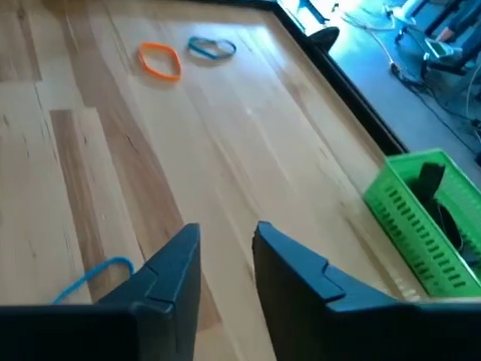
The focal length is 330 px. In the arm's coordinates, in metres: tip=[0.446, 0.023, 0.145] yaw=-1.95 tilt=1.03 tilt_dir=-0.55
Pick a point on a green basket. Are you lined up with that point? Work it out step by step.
Green basket: pixel (449, 280)
Where the gripper would land if it went straight down: (154, 334)
Gap right in the image ≈ 0.267 m
Gap up in the image ≈ 0.058 m
Image right, in the arm's axes = (cos(yaw), sin(yaw)) = (cos(-1.95), sin(-1.95)) = (-0.370, -0.929)
Image up, in the arm's axes = (-sin(yaw), cos(yaw)) = (0.929, -0.370)
Move = gap right · image right + gap up · image up = 0.267 · (-0.370, -0.929) + 0.058 · (0.929, -0.370) = (-0.045, -0.270) m
Target = tip + move = (0.446, 0.023) + (-0.045, -0.270) = (0.401, -0.247) m
Distance to move = √((-0.045)² + (-0.270)²) = 0.274 m
Lined up (within 0.02 m)? 0.274 ≥ 0.02, so no
